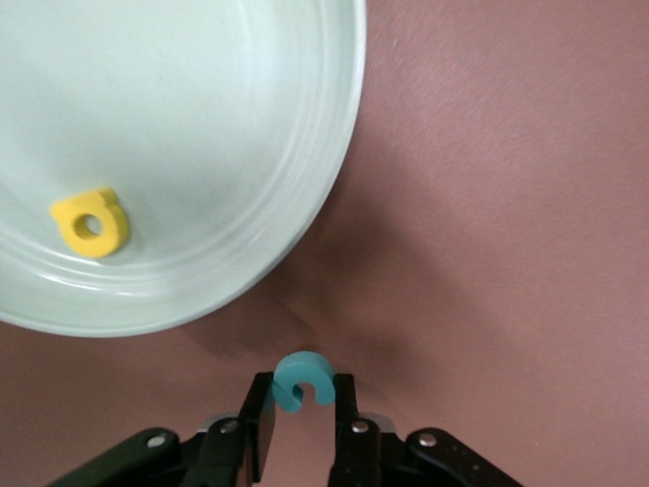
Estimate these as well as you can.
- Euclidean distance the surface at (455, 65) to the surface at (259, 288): 11.2 centimetres
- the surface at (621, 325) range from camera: 15.8 centimetres
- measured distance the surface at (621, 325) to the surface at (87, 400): 24.0 centimetres
